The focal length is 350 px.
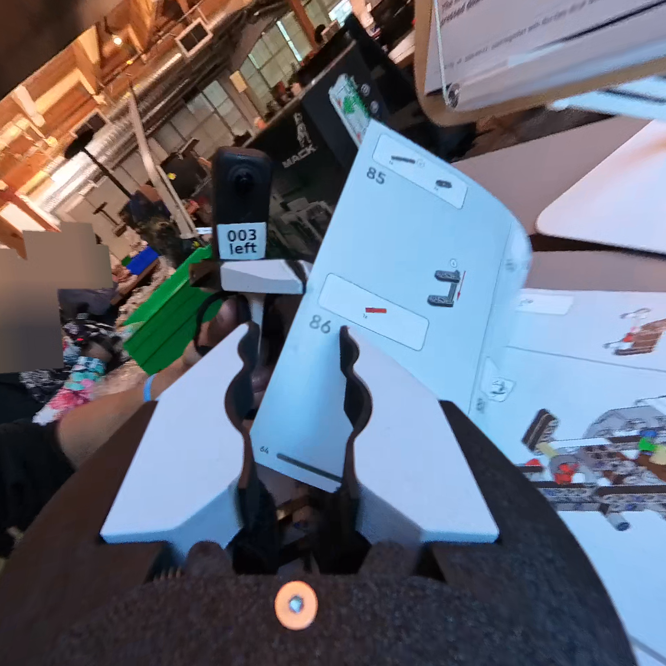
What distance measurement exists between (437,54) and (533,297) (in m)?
0.180

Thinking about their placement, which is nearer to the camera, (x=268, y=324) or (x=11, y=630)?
(x=11, y=630)

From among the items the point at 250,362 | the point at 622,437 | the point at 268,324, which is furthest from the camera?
the point at 268,324

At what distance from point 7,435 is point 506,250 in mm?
502

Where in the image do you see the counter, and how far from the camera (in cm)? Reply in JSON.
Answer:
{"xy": [572, 271], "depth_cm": 26.6}

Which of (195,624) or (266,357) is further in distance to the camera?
(266,357)

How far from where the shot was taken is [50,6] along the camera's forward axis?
3.063 meters

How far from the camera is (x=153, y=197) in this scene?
4.559ft

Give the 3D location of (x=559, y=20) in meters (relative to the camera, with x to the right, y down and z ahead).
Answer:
(0.104, -0.144, 0.189)

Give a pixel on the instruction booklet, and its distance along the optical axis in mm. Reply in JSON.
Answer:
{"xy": [395, 290], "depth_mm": 170}

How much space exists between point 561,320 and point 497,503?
0.680 ft

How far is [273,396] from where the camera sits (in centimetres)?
14.6

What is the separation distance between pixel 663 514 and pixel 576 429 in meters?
0.047

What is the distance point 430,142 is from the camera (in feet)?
4.932

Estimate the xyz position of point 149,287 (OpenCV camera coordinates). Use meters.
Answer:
(-0.876, -0.208, 1.595)

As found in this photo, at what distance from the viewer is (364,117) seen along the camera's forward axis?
30.2cm

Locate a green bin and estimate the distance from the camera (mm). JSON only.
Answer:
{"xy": [165, 322], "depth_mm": 598}

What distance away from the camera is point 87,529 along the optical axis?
5.6cm

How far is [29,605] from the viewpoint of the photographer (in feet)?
0.148

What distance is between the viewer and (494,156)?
464 millimetres
